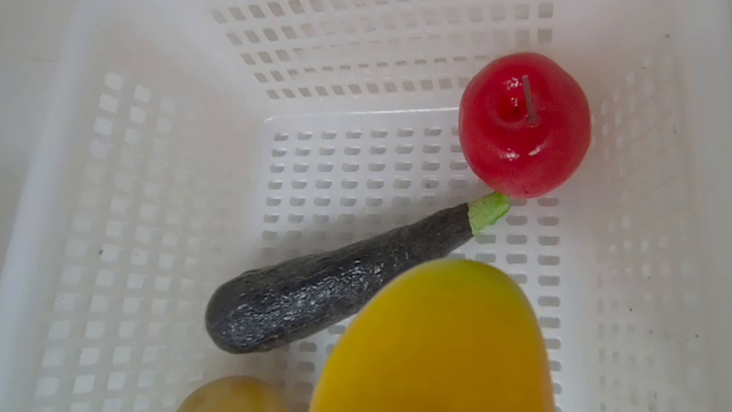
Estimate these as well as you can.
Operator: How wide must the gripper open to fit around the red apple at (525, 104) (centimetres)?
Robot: 5.9 cm.
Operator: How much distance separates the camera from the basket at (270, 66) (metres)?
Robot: 0.259 m.
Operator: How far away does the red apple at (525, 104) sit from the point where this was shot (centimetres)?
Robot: 20.6 cm.
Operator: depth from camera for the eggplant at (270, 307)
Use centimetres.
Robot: 22.7 cm.
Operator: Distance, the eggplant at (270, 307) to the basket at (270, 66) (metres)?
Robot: 0.120 m.
